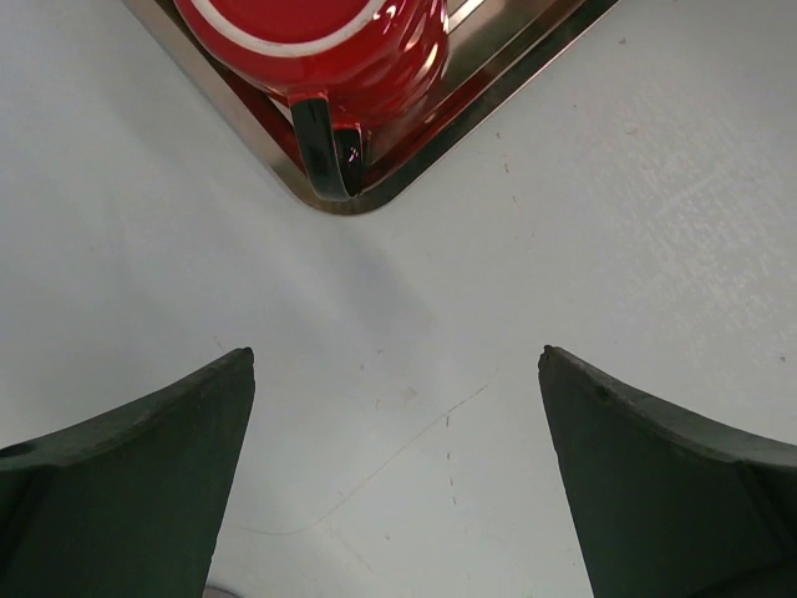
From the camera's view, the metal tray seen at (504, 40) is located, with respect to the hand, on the right.
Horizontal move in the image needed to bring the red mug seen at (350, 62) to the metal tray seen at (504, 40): right.
